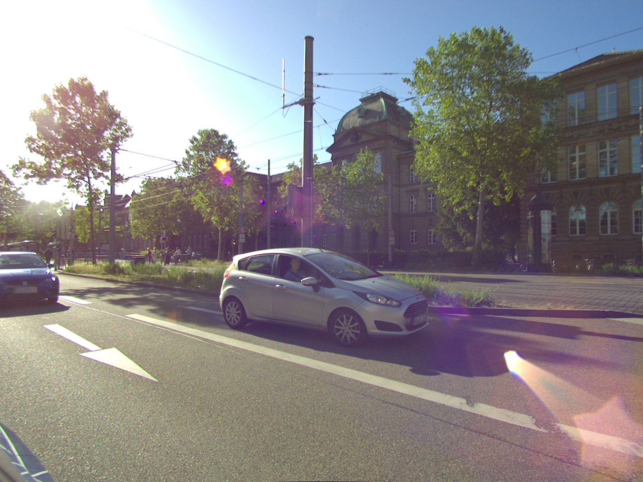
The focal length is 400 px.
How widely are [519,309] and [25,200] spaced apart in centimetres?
6830

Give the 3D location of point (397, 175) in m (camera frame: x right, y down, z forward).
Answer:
(12.00, -10.11, 63.42)

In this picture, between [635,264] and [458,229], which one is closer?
[635,264]

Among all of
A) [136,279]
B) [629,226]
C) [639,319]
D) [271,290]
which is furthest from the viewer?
[629,226]

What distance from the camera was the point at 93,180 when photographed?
2527 centimetres

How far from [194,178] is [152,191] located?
4292 cm

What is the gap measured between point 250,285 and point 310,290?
1.32 metres

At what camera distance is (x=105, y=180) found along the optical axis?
84.4 ft

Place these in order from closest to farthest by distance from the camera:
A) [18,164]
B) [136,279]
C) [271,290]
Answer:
[271,290] < [136,279] < [18,164]

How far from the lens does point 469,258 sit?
1180 inches

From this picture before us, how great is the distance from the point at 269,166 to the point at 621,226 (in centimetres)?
3448

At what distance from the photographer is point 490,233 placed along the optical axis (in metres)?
38.3

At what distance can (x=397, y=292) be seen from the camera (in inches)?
246

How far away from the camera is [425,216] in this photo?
59.7 metres

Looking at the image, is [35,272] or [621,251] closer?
[35,272]

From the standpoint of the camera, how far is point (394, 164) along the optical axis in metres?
62.9

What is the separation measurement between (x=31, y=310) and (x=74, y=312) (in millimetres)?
1330

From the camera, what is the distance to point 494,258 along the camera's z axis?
1124 inches

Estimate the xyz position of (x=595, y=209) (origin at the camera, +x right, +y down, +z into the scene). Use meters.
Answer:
(22.53, -2.56, 32.75)

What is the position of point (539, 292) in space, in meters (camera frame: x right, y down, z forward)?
(6.70, 1.52, 12.23)

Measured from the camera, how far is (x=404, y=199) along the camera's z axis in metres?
62.9

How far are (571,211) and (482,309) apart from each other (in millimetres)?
31926

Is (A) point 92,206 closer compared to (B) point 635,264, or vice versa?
(A) point 92,206
